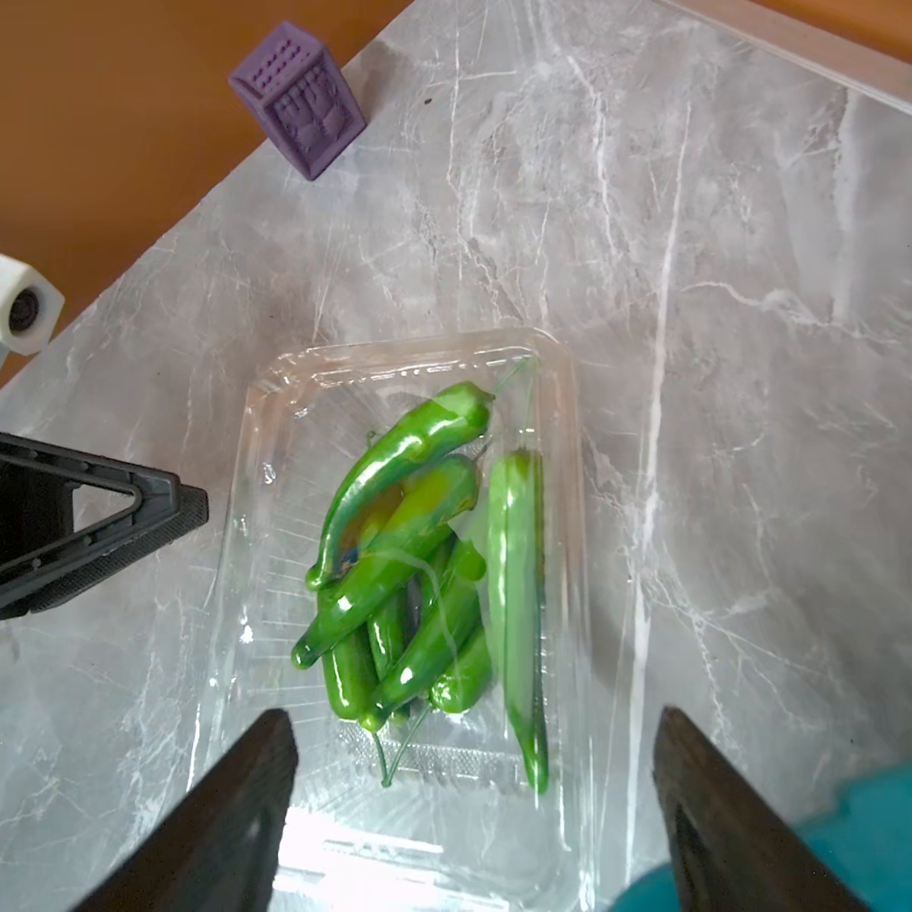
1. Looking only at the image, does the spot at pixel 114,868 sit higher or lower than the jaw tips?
lower
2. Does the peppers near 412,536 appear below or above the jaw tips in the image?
above
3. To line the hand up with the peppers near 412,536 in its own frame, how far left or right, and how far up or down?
2.4 centimeters left and 2.8 centimeters down
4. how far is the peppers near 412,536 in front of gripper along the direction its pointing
9.8 centimeters
